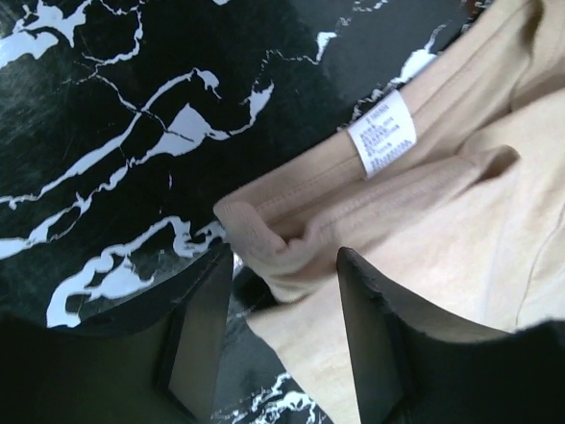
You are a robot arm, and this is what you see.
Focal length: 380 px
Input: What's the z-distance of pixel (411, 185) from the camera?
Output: Pixel (411, 185) sits about 16.5 centimetres away.
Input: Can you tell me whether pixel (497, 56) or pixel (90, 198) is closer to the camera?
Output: Pixel (90, 198) sits closer.
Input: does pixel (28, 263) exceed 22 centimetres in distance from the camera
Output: No.
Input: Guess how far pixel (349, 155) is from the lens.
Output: Roughly 16.1 centimetres from the viewpoint.
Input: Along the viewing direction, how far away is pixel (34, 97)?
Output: It's about 10.8 centimetres away.
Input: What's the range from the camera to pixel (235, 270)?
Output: Close to 16.5 centimetres.
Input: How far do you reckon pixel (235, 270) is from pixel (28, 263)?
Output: Best guess: 7.6 centimetres.
